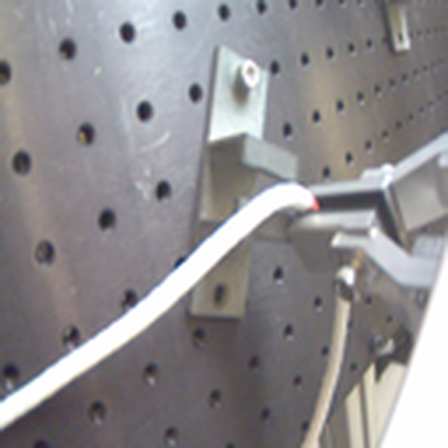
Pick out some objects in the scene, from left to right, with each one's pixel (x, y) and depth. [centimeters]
- metal mounting bracket: [236, 152]; 13.4 cm
- metal screw: [246, 75]; 15.7 cm
- metal mounting bracket: [397, 36]; 24.9 cm

